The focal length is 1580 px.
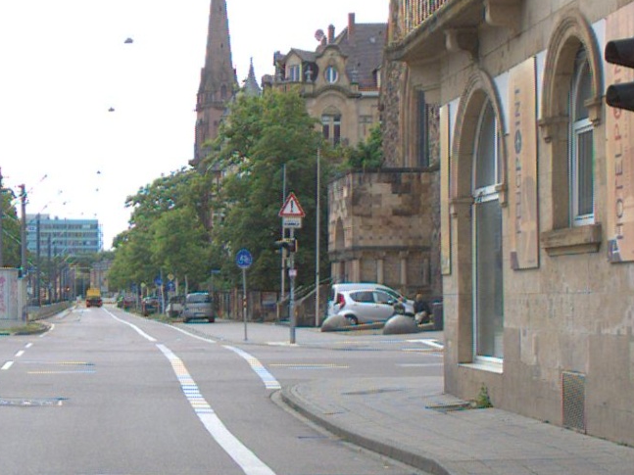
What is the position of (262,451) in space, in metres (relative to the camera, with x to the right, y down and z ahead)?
(-0.55, 2.04, 15.83)

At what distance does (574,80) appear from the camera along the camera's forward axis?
17218mm

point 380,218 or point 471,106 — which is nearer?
point 471,106

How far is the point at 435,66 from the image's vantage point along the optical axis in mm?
22706

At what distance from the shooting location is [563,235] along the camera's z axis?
16.6m

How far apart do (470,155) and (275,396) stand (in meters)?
5.12

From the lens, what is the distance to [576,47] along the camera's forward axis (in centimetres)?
1690

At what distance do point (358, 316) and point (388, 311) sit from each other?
122 centimetres

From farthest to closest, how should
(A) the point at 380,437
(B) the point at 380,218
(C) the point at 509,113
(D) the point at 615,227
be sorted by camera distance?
(B) the point at 380,218 > (C) the point at 509,113 > (A) the point at 380,437 > (D) the point at 615,227

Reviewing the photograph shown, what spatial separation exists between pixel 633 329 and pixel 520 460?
74.1 inches

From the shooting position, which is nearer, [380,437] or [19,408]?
[380,437]

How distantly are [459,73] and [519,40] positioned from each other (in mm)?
2966

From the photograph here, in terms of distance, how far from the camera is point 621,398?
15.1 metres

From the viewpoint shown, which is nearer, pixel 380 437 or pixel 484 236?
pixel 380 437

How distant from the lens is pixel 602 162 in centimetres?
1565

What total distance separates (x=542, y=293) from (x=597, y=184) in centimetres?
228

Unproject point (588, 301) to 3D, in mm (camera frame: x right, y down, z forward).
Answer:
(2667, 609, 16106)

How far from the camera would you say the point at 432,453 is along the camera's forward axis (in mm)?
14384

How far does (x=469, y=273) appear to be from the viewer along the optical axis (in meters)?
21.5

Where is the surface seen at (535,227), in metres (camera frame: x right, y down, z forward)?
(2.39, -0.10, 17.89)

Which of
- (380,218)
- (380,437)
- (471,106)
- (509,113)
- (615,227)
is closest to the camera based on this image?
(615,227)

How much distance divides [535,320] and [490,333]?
3559 millimetres

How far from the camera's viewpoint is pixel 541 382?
58.0 feet
